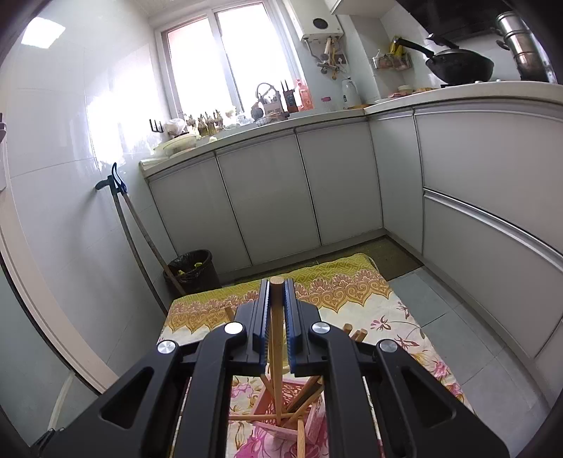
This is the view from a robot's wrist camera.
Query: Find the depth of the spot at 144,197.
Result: 36.8 inches
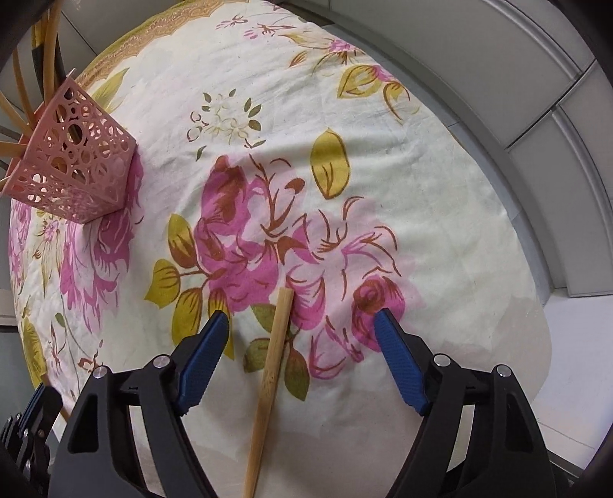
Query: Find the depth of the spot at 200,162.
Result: 5.6 inches
